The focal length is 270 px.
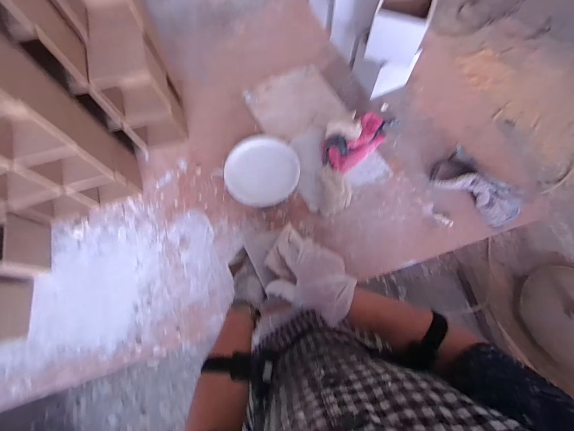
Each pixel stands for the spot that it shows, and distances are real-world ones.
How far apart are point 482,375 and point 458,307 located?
3.488 ft

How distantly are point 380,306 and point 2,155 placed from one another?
2.158 feet

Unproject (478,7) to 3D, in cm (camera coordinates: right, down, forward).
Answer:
(119.3, -129.2, 168.5)

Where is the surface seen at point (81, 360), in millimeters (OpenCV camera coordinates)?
(-428, 303, 565)

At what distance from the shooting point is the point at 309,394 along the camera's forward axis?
29.4 cm

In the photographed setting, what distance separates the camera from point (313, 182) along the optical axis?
0.674 m

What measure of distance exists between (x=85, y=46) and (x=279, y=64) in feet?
1.552

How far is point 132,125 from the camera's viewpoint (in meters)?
0.633

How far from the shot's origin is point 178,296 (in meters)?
0.603

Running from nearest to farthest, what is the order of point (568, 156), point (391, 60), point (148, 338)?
point (148, 338) < point (391, 60) < point (568, 156)

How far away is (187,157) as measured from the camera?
2.315ft

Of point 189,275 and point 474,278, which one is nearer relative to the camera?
point 189,275

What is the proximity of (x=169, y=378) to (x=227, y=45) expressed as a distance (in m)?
1.351

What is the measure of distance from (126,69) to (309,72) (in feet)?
1.541

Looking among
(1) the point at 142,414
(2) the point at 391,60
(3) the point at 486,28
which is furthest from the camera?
(3) the point at 486,28

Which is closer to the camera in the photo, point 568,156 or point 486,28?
point 568,156

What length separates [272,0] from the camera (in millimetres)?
890

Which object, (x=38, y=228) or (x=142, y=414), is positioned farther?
(x=142, y=414)

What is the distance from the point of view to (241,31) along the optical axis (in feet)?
2.801

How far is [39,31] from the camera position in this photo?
409mm

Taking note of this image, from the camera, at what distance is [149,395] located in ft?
3.936

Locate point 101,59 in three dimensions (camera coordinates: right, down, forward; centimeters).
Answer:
(-36.9, -30.9, 53.8)

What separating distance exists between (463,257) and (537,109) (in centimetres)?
96.9
